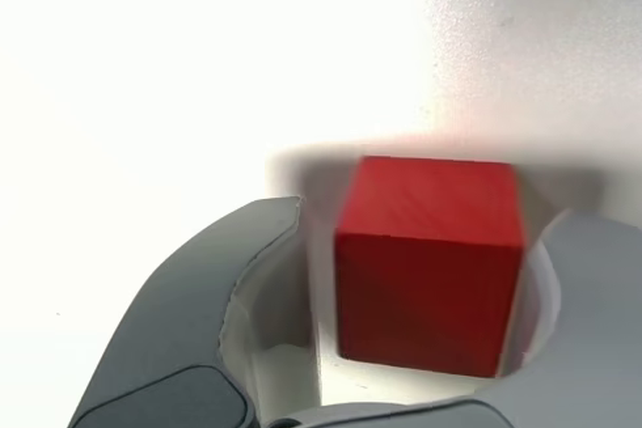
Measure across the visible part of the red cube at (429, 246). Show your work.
True size ~ 5.4 cm
Opposite edges: (414, 368), (440, 160)
Size in the image = sqrt((440 - 414)**2 + (368 - 160)**2) = 210 px
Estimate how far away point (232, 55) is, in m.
0.13
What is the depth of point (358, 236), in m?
0.11
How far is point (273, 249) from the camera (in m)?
0.10
